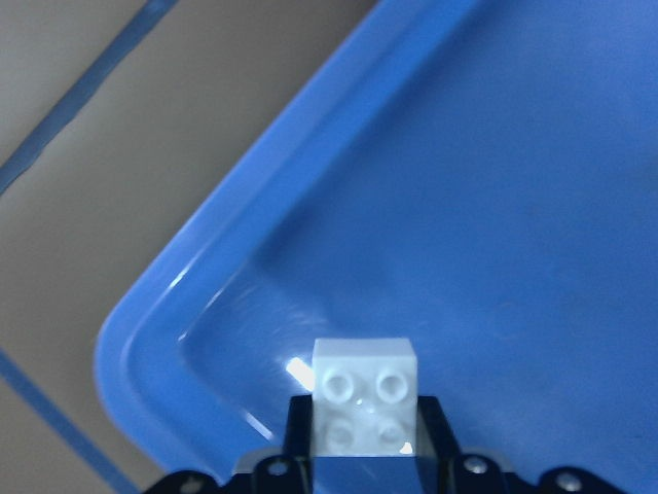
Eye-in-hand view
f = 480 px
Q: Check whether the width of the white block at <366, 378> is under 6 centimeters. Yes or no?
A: yes
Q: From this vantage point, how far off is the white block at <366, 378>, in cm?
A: I'd say 14.6 centimeters.
